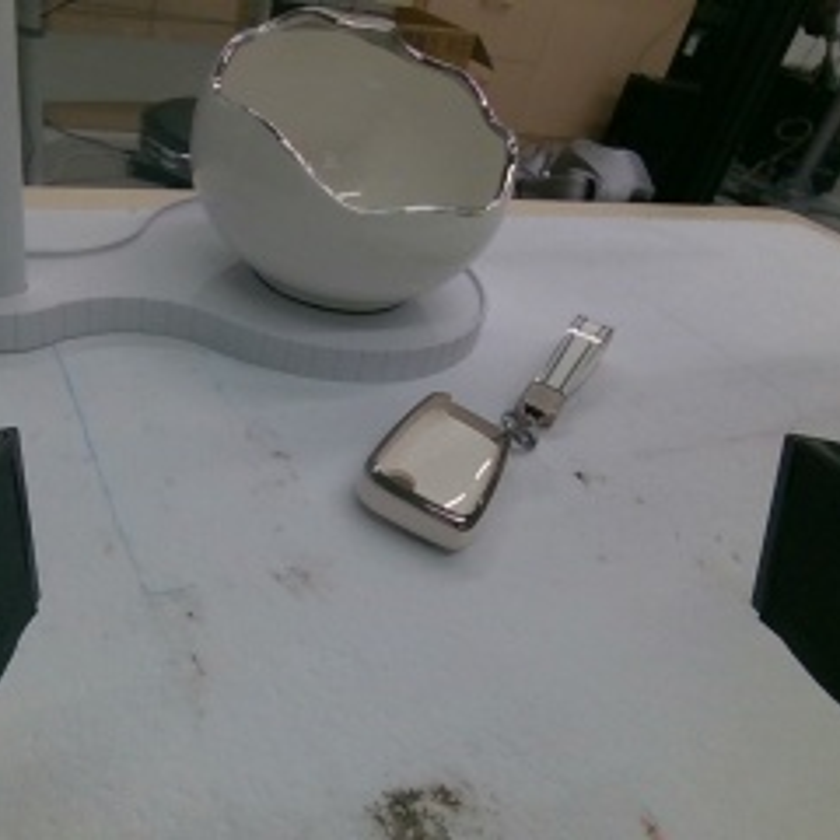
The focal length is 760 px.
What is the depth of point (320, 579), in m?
0.22
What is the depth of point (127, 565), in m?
0.21
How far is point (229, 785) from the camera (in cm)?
16.6
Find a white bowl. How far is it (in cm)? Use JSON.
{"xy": [351, 145], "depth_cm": 36.5}
